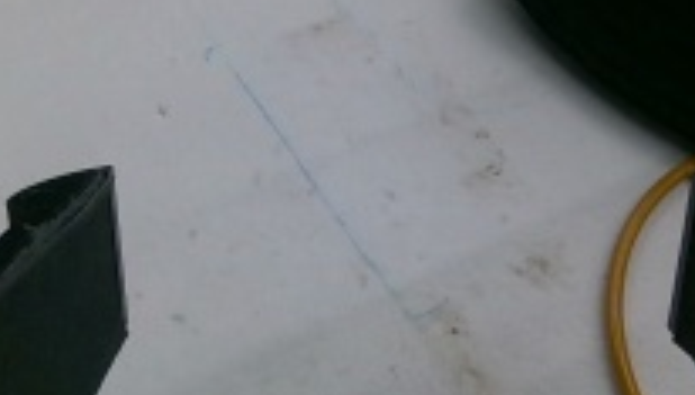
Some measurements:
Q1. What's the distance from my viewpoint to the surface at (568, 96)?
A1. 0.273 m

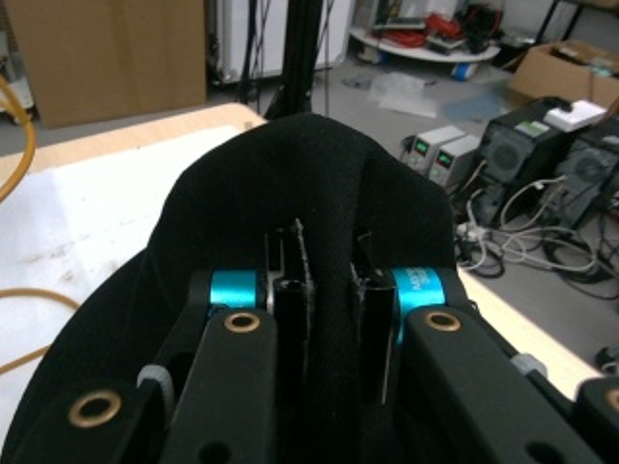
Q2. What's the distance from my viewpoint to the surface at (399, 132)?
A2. 2.064 m

